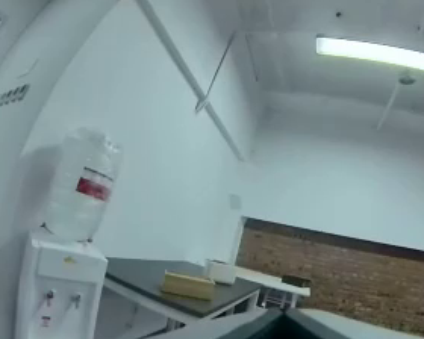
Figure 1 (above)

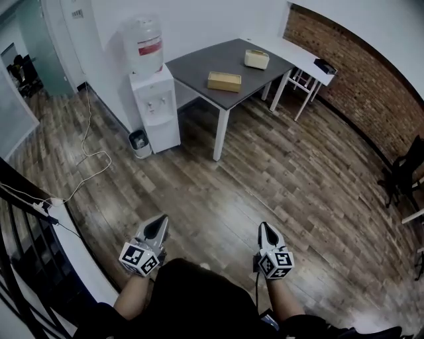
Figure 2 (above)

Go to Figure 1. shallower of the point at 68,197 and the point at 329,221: the point at 68,197
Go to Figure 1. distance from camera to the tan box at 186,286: 94 centimetres
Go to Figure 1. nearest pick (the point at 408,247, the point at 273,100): the point at 408,247
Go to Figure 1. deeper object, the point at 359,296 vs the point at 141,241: the point at 359,296
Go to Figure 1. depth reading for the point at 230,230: 280 centimetres
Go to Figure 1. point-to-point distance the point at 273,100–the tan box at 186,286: 283 centimetres
